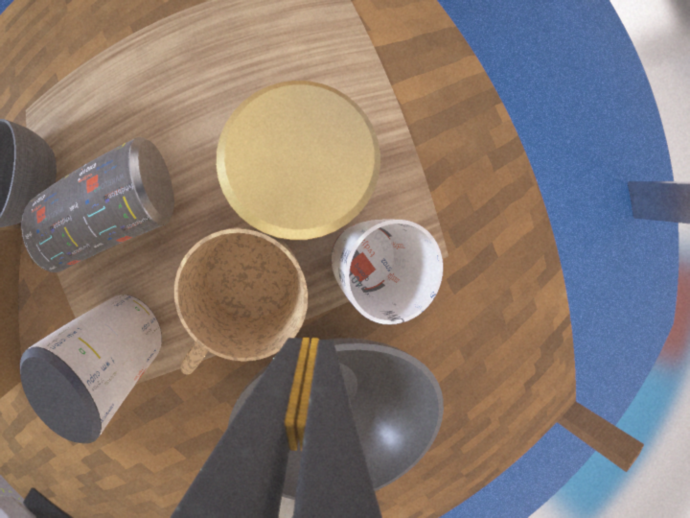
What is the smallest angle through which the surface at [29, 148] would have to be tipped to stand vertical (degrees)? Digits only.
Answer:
2
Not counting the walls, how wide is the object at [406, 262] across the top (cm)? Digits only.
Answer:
6.1
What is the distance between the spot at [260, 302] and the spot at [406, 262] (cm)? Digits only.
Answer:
12.3
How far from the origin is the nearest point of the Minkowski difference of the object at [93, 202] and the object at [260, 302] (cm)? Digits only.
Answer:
3.3
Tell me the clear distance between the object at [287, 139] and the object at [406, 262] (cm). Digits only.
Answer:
1.9
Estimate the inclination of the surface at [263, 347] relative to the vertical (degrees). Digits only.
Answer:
0
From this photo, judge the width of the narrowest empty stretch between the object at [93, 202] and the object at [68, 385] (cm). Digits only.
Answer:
3.7
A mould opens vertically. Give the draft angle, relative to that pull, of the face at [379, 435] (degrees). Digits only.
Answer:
36
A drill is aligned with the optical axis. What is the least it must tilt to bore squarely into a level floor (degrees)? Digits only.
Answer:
16
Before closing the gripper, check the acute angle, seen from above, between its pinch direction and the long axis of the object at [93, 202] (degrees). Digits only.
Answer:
18
